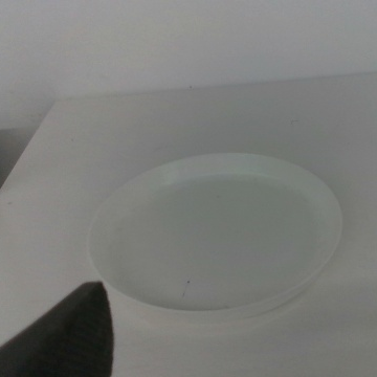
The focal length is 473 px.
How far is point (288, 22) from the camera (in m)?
0.58
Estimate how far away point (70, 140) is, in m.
0.53
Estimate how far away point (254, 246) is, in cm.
34.9
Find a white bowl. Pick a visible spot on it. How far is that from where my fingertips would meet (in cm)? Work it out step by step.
Where the fingertips would meet: at (264, 304), depth ≈ 11.9 cm
White bowl: at (215, 231), depth ≈ 36.8 cm
Ahead = object depth - fingertip depth = 36.8 - 11.9 = 24.9 cm
Right of the fingertips ≈ -3.0 cm
Down from the fingertips ≈ 0.3 cm
Distance = √(ahead² + right² + down²) = √(24.9² + (-3.0)² + 0.3²) = 25.1 cm
